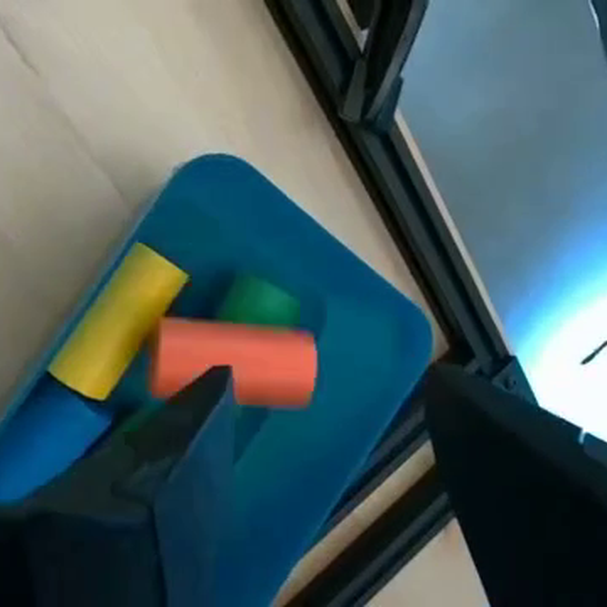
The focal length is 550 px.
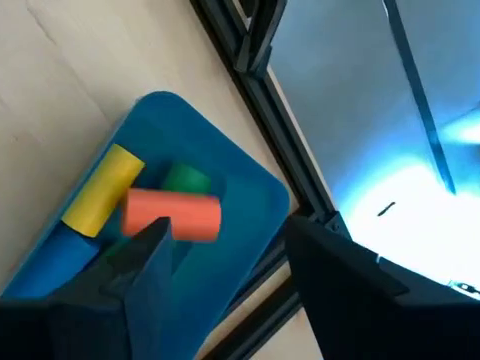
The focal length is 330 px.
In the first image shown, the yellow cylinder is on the left.
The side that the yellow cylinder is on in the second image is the left.
